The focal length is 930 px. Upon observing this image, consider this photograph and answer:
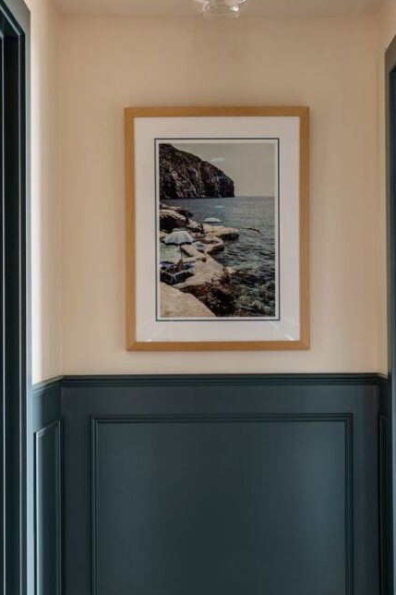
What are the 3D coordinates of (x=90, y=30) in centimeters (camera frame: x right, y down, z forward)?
(-41, -100, 356)

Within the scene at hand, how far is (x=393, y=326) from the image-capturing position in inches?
125

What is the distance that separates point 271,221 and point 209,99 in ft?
1.70

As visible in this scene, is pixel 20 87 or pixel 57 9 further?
pixel 57 9

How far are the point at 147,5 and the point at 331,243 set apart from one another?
3.61 ft

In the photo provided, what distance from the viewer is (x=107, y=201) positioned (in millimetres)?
3538

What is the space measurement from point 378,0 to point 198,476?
1.86 meters

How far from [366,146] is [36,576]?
196 centimetres

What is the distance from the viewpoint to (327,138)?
11.6 ft

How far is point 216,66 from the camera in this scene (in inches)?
140

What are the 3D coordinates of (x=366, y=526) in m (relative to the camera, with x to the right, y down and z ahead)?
(0.64, 0.86, 3.45)

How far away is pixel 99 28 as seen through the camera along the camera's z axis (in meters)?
3.56

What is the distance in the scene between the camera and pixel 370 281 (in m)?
3.51

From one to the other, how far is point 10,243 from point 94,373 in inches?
32.3

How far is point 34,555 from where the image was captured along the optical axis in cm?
294

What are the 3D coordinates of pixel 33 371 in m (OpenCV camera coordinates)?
(-0.53, 0.24, 2.98)

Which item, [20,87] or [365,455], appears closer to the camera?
[20,87]

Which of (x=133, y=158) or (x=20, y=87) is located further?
(x=133, y=158)

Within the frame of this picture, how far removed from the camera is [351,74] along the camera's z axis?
354 centimetres

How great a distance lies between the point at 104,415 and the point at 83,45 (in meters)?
1.39

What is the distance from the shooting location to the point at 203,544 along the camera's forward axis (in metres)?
3.45
